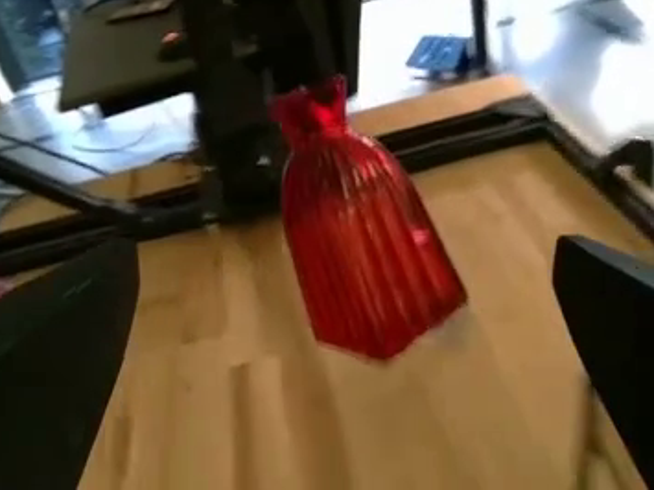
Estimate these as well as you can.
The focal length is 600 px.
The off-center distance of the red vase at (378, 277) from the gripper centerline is two centimetres right.
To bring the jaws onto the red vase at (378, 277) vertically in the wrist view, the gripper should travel seven centimetres down.
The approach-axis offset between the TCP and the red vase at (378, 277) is ten centimetres.
